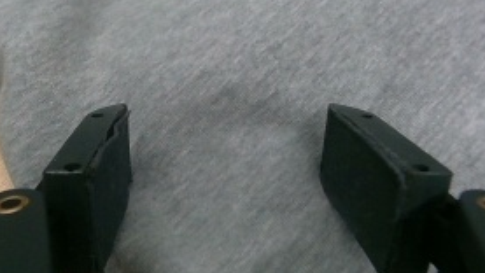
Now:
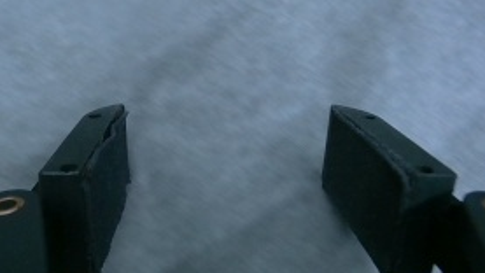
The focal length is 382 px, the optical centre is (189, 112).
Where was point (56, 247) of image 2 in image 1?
on the gripper
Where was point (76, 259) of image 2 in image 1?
on the gripper
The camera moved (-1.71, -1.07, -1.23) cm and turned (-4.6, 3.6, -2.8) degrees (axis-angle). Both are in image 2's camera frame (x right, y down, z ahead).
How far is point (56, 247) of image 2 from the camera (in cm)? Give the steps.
Match in image 1: it moves with the camera, so can't triangulate
Depth by eye ≈ 7.1 cm
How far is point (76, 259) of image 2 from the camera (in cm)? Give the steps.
Match in image 1: it moves with the camera, so can't triangulate
Depth by eye ≈ 7.2 cm
